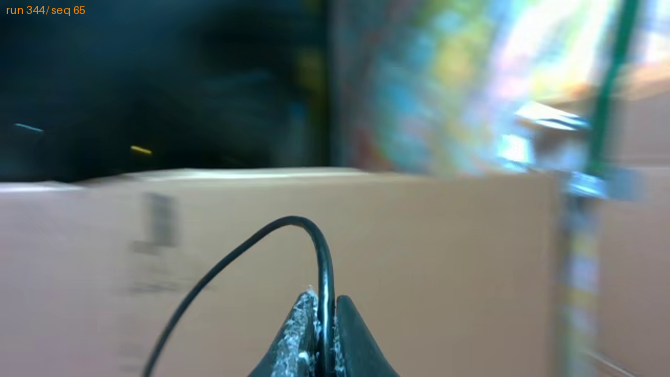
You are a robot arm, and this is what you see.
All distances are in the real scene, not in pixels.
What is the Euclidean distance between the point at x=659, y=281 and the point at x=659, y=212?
about 7.6 cm
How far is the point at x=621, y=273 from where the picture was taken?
about 38.9 cm
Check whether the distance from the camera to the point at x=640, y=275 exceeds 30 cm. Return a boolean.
true
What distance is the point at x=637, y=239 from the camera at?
about 37.7 cm
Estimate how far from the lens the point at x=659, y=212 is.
about 35.9 cm
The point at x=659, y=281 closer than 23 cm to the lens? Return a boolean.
false
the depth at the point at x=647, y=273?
about 37.2 cm
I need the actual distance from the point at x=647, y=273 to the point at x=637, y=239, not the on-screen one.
about 3.8 cm
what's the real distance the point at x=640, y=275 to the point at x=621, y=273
about 1.6 cm
